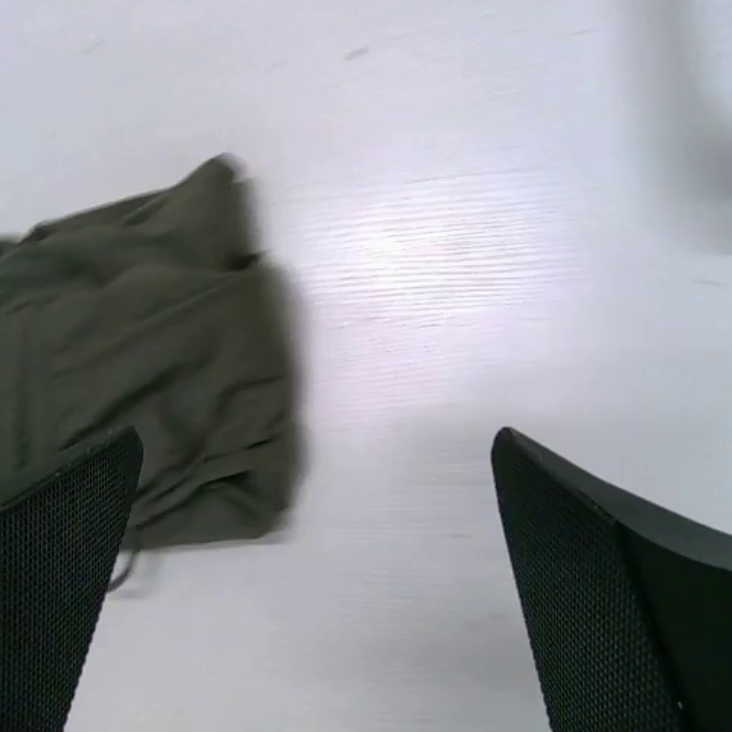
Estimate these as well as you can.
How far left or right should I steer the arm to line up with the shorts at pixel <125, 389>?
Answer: left: 12.8 cm
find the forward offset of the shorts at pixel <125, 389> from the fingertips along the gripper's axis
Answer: approximately 14.5 cm
